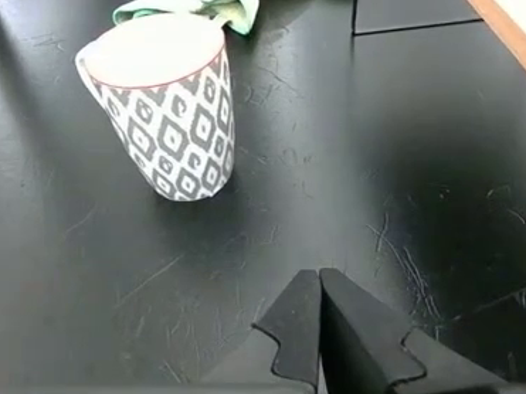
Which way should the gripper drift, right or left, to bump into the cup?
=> Left.
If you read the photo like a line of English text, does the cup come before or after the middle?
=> Before.
